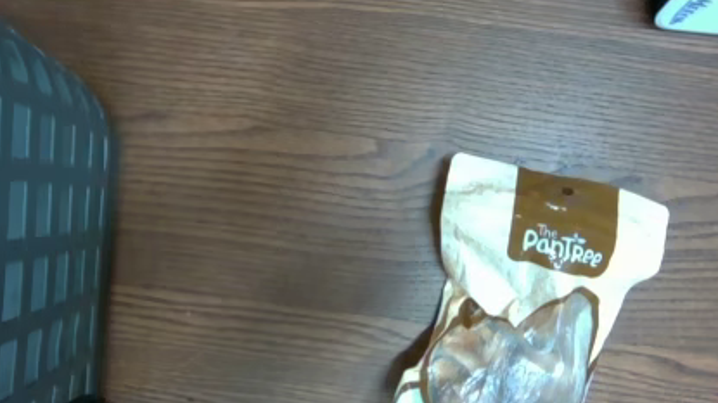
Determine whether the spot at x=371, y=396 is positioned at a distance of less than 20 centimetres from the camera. No
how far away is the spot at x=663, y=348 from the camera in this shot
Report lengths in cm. About 38.2 centimetres.
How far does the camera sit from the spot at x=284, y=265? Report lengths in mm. Roughly 396 millimetres.
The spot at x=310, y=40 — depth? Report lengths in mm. About 400 millimetres from the camera.
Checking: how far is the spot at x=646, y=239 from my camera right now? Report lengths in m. Around 0.357 metres.
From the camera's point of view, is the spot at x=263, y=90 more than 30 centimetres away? Yes
